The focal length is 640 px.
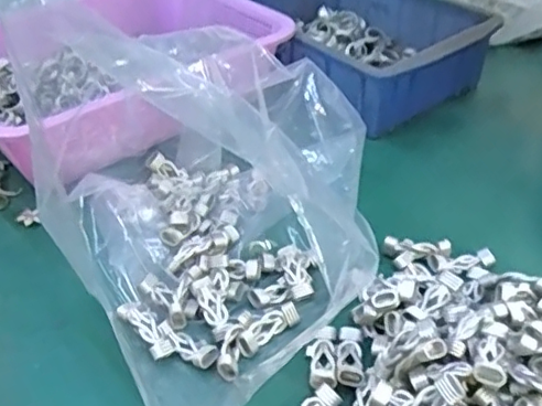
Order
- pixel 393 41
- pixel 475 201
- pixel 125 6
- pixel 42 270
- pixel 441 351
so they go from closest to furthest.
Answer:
pixel 441 351 < pixel 42 270 < pixel 475 201 < pixel 125 6 < pixel 393 41

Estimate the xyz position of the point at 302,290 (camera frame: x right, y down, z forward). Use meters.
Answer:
(0.020, 0.057, 0.416)

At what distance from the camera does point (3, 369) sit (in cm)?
38.1

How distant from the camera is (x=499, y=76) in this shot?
0.67 m

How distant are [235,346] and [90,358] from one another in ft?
0.29

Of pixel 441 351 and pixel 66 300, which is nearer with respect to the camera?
pixel 441 351

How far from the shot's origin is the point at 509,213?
50.0cm

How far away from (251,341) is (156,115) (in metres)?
0.22

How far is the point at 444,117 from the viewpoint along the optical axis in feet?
2.01

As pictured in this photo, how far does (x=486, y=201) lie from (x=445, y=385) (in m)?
0.22

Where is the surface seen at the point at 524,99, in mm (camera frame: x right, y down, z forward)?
(245, -100, 630)

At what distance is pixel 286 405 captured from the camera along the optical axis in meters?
0.36

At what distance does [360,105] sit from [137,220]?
0.741 ft

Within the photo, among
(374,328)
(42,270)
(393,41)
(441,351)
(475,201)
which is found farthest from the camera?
(393,41)

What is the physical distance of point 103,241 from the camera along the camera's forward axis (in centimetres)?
44.6

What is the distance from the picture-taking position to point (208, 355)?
0.38 metres

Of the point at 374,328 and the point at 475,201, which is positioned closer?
the point at 374,328

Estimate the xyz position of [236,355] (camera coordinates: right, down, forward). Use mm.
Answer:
(-21, 94, 393)

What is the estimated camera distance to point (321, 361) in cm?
39.0

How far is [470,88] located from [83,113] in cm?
39.0

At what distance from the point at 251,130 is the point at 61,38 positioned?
0.32 m

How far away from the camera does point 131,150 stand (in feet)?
1.81

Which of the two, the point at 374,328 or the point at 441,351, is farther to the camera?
the point at 374,328
